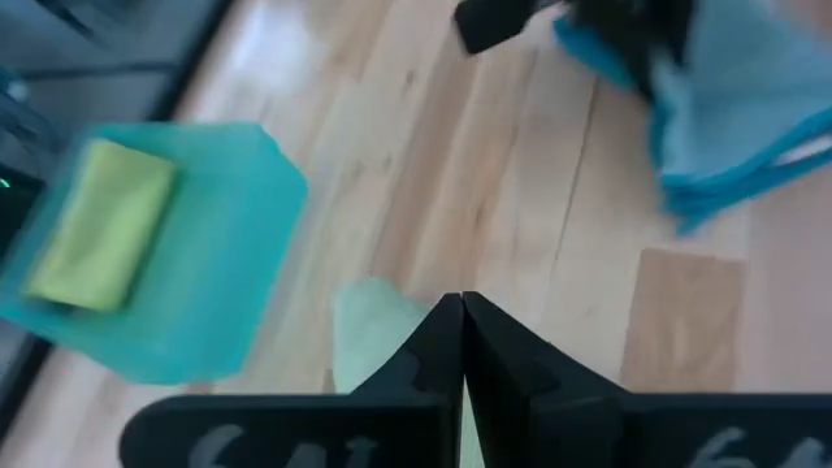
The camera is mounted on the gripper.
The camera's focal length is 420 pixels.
For the part of the teal bin at (250,213) to be deleted by the crop, which half of the frame should be trimmed off, right or left?
left
Does the left half of the photo contain less or more of the blue towel at (744,103) than the right half?
less
